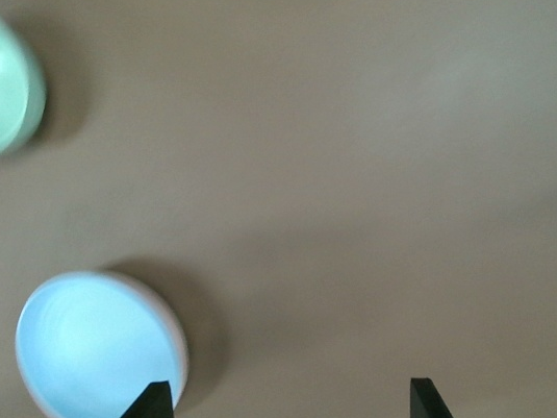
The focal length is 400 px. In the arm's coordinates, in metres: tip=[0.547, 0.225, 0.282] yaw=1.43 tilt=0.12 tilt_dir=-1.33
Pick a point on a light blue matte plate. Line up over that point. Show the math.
Light blue matte plate: at (98, 337)
Spot straight below the gripper: (334, 253)
Offset right in the picture ≈ -0.261 m
Offset up in the picture ≈ -0.090 m
Picture right, in the arm's axes = (cos(yaw), sin(yaw)) = (cos(1.43), sin(1.43)) = (0.140, 0.990)
Picture up, in the arm's axes = (-sin(yaw), cos(yaw)) = (-0.990, 0.140)
Move = offset right × picture right + offset up × picture up = -0.261 × (0.140, 0.990) + (-0.090) × (-0.990, 0.140) = (0.053, -0.271) m
New position = tip + move = (0.547, 0.225) + (0.053, -0.271) = (0.600, -0.046) m
Length of the move = √(0.053² + (-0.271)²) = 0.276 m
Lined up before the move (within 0.02 m)? 0.276 ≥ 0.02, so no
